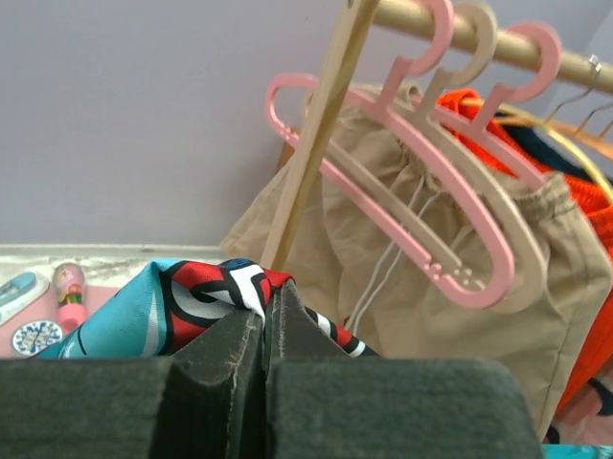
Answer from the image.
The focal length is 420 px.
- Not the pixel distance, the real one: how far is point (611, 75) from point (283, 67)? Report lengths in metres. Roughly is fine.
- 0.47m.
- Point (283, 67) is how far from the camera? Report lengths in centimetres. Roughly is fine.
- 72cm.
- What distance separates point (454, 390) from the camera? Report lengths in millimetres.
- 32mm.
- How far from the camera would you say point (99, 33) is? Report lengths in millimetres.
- 600mm.
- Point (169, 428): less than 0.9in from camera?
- Nope.
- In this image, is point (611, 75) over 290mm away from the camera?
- Yep.
